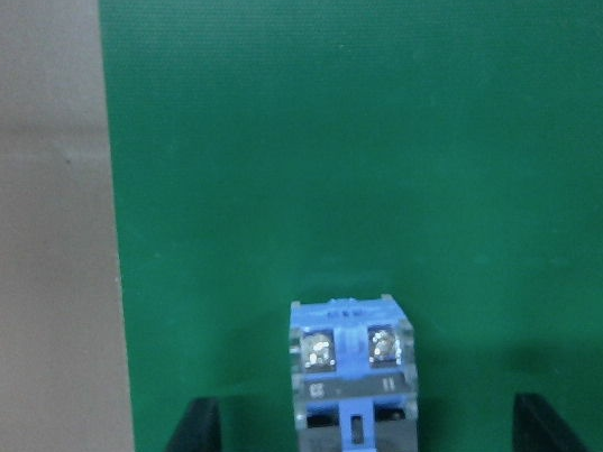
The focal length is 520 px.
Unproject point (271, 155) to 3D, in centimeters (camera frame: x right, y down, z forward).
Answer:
(-0.8, -1.9, 14.2)

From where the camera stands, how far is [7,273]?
0.225 m

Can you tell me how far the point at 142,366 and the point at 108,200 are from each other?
0.092m

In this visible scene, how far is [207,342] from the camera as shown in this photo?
149 millimetres

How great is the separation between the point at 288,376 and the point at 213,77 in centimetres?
8.6

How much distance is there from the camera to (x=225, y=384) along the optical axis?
15.1 cm

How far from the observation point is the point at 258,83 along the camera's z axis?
0.139m

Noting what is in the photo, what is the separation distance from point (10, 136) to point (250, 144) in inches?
5.11

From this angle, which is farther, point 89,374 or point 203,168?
point 89,374

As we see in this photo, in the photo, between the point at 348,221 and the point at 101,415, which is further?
the point at 101,415

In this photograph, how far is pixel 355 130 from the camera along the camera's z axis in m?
0.141

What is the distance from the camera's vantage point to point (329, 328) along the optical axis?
0.133 meters

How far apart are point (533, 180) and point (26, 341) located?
21.1cm

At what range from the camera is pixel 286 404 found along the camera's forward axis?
0.151 meters

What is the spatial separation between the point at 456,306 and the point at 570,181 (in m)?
0.048

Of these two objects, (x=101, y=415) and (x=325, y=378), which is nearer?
(x=325, y=378)

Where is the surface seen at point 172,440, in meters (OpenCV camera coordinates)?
(-0.030, 0.051, 0.125)

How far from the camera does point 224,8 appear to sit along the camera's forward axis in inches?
5.39

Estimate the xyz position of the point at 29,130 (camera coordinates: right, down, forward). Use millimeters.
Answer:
(-110, -39, 216)

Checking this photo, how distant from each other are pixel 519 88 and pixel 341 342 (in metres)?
0.084

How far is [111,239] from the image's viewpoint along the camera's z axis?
0.726 feet
